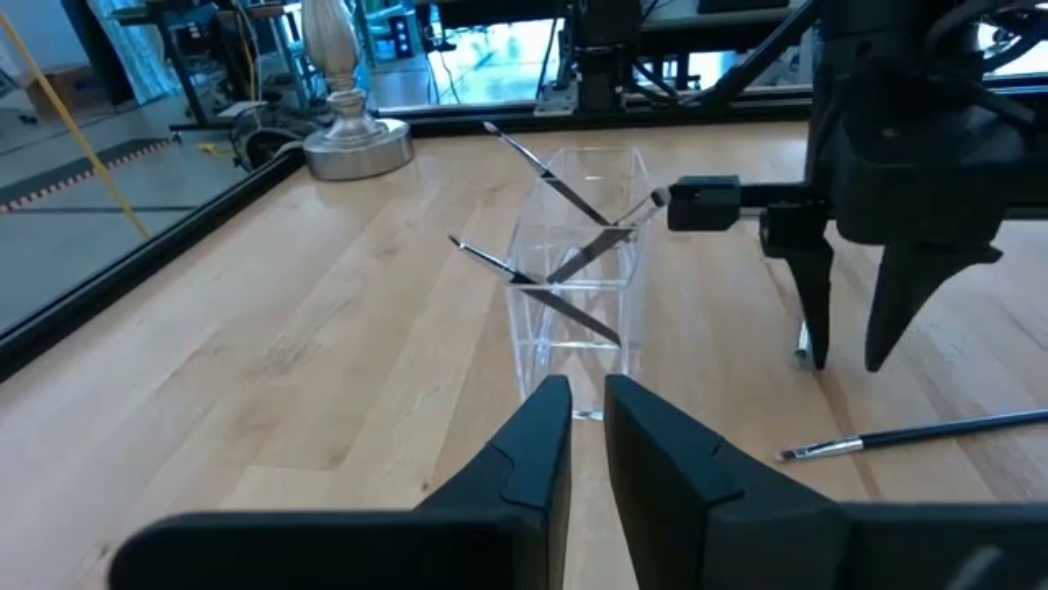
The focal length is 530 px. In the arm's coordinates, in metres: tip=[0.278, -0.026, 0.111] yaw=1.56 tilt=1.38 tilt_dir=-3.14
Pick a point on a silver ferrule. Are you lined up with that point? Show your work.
Silver ferrule: at (845, 444)
Where the gripper would land if lowered vertically: below the image
Gap right in the image ≈ 0.124 m
Gap up in the image ≈ 0.084 m
Image right, in the arm's axes = (cos(yaw), sin(yaw)) = (cos(1.56), sin(1.56)) = (0.011, 1.000)
Image up, in the arm's axes = (-sin(yaw), cos(yaw)) = (-1.000, 0.011)
Move = gap right * image right + gap up * image up = 0.124 * (0.011, 1.000) + 0.084 * (-1.000, 0.011) = (-0.083, 0.125) m
New position = tip + move = (0.278, -0.026) + (-0.083, 0.125) = (0.195, 0.099) m
Distance to move = sqrt((-0.083)^2 + 0.125^2) = 0.150 m
Lined up (within 0.02 m)? 0.150 >= 0.02, so no
